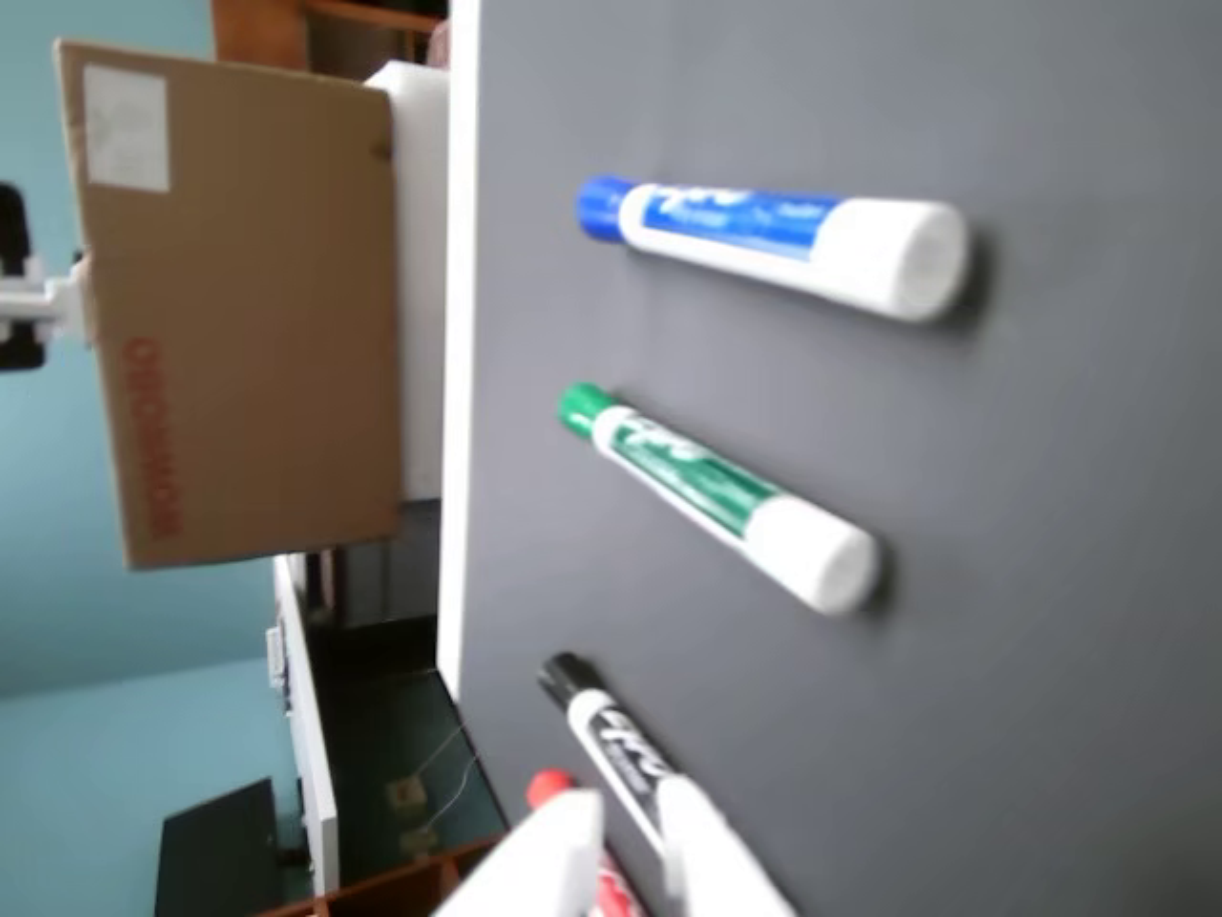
The cardboard box has a depth from the camera of 560 mm.
The true length of the cardboard box, not its pixel size, is 417 mm.
Measured in 3D, the distance from the green marker at (711, 495) to the cardboard box at (228, 304) is 551 mm.
